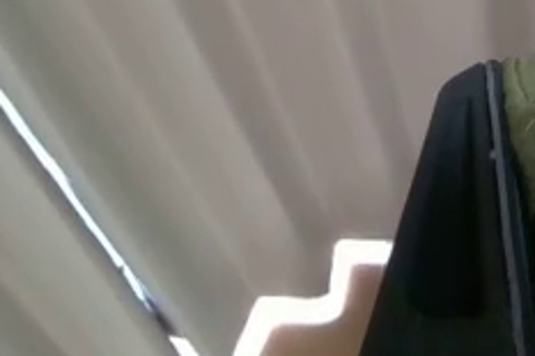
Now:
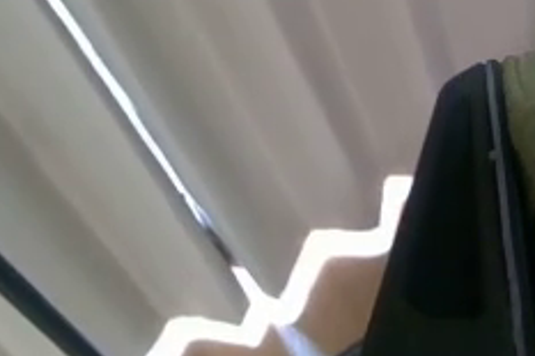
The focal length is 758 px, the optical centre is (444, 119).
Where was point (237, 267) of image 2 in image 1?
[178, 339]
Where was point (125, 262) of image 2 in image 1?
[58, 340]
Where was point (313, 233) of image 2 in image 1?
[260, 300]
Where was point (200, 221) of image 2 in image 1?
[138, 292]
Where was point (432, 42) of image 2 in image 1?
[381, 101]
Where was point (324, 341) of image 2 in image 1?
out of view
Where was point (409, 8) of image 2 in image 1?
[358, 76]
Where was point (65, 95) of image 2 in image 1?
out of view
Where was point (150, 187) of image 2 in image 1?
[86, 263]
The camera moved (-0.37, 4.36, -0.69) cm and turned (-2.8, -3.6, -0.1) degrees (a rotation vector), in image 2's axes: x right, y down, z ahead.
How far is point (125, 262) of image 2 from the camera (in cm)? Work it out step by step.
Same point in image 1: (58, 340)
Lens distortion: small
Without the rotation = (58, 340) rotated by (2.8, 3.6, 0.1) degrees = (120, 294)
Disparity in y = 294 - 262 = 32 px
Pixels from centre = 294 - 119 = 175 px
Depth = (focal length * move down - pixels from centre * move ahead) / disparity = (758 * 4.36 - 175 * (-0.69)) / 32 = (3304.88 - (-120.75)) / 32 = 3425.63 / 32 = 107.1 cm
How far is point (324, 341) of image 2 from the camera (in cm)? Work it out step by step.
Same point in image 1: out of view, so can't triangulate
Depth: about 115.7 cm
